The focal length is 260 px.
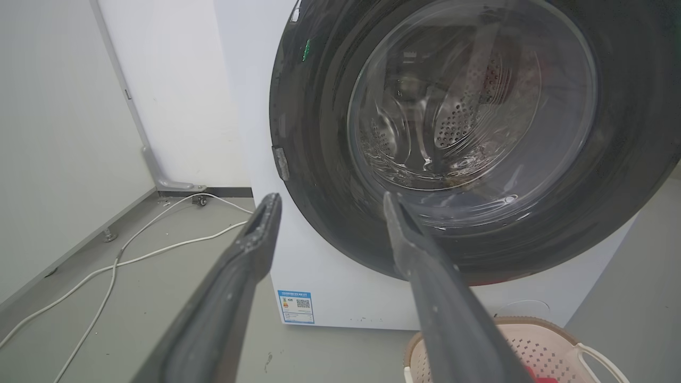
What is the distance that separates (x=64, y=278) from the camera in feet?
2.548

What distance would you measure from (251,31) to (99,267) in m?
0.957

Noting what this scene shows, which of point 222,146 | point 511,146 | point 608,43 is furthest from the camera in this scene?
point 222,146

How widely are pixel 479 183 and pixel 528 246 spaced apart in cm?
11.2

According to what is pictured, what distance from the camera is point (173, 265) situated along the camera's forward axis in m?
0.824

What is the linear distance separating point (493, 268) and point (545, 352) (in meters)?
0.230

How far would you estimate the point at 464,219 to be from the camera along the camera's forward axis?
40.7cm

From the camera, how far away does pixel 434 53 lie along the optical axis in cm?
33.7

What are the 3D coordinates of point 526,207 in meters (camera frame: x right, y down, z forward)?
(0.272, 0.035, 0.374)

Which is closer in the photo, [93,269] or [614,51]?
[614,51]

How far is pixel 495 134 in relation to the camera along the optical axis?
0.394 meters

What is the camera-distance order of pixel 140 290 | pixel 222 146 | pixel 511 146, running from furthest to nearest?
pixel 222 146 > pixel 140 290 > pixel 511 146

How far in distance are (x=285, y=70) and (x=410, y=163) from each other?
241 millimetres

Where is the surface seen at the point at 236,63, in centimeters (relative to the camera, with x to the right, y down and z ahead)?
(-12.7, -14.9, 32.3)

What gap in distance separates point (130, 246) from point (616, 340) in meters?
1.400

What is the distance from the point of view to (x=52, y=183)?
70.4 centimetres

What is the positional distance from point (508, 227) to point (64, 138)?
1.113 metres

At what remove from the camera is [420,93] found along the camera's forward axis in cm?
37.3

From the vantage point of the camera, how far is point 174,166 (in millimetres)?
1083

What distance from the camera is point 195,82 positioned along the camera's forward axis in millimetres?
886

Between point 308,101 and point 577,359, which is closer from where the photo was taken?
point 308,101

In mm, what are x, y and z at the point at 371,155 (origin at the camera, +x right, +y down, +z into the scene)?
(50, -43, 399)
